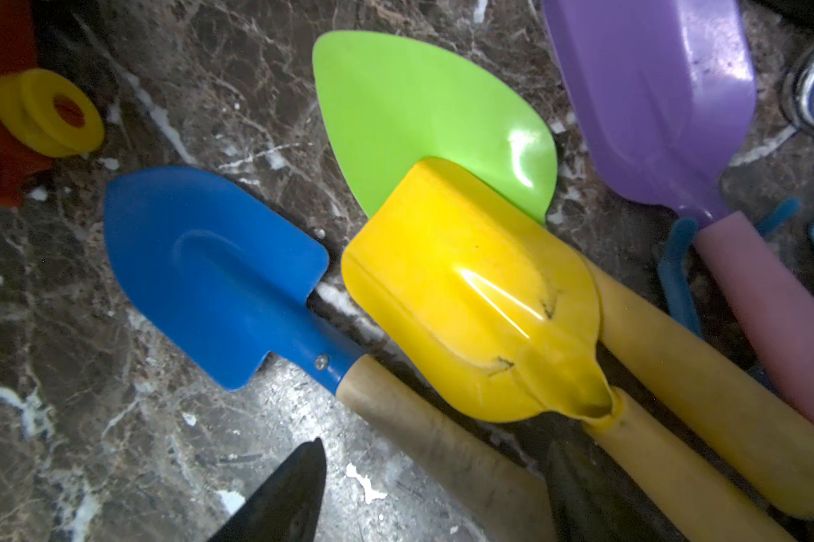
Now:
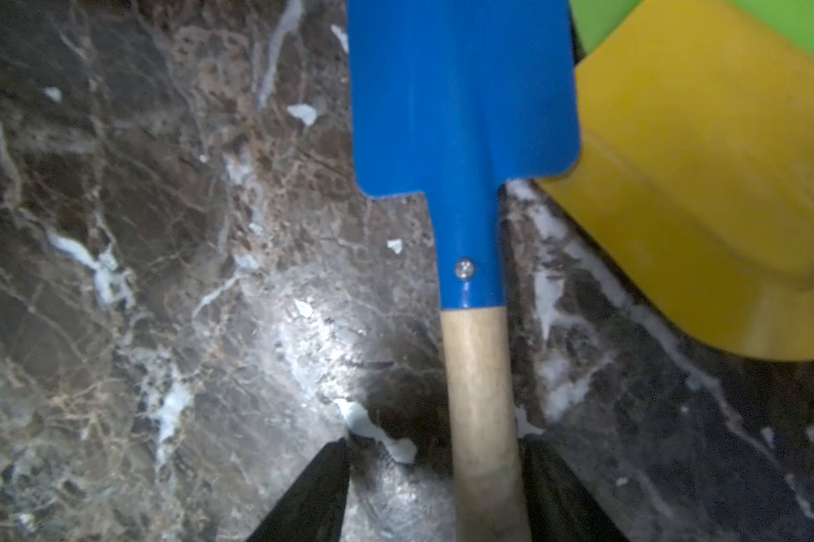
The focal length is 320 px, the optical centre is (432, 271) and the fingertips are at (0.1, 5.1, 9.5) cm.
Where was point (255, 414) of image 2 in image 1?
[153, 513]
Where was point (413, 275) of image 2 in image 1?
[273, 382]
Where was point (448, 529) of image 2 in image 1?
out of view
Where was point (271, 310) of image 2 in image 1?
[164, 424]
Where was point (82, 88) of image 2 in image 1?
[20, 273]
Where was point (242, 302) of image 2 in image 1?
[141, 420]
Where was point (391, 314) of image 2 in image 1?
[258, 414]
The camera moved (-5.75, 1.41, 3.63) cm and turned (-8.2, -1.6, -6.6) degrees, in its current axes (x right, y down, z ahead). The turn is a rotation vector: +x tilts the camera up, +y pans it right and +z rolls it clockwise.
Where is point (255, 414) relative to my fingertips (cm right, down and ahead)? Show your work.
Same point in image 1: (153, 513)
Lens distortion: small
Without the rotation = (153, 513) rotated by (8.2, 1.6, 6.6) degrees = (169, 415)
Disparity in x = 169 - 255 = -86 px
Pixels from centre = 169 - 432 = -263 px
Depth = (focal length · move right - pixels from centre · move ahead) / disparity = (320 · (-5.75) - (-263) · 3.63) / (-86) = (-1840 - (-954.69)) / (-86) = -885.31 / (-86) = 10.3 cm
Right of the camera ≈ -5.7 cm
Down from the camera ≈ 4.3 cm
Offset = (right, down, depth) - fingertips = (-5.7, 4.3, 10.3) - (0.1, 5.1, 9.5) = (-5.8, -0.8, 0.8) cm
Between the fingers? no
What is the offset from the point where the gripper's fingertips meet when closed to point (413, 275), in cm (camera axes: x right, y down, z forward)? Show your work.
Same point in image 1: (273, 382)
Lens distortion: small
Without the rotation = (273, 382) rotated by (8.2, 1.6, 6.6) degrees = (281, 314)
Disparity in x = 281 - 413 = -132 px
Pixels from centre = 281 - 432 = -151 px
Depth = (focal length · move right - pixels from centre · move ahead) / disparity = (320 · (-5.75) - (-151) · 3.63) / (-132) = (-1840 - (-548.13)) / (-132) = -1291.87 / (-132) = 9.8 cm
Right of the camera = (x - centre x) · depth / focal length = (413 - 432) · 9.8 / 320 = -0.6 cm
Down from the camera = (y - centre y) · depth / focal length = (275 - 271) · 9.8 / 320 = 0.1 cm
Offset = (right, down, depth) - fingertips = (-0.6, 0.1, 9.8) - (0.1, 5.1, 9.5) = (-0.7, -5.0, 0.3) cm
Between the fingers? no
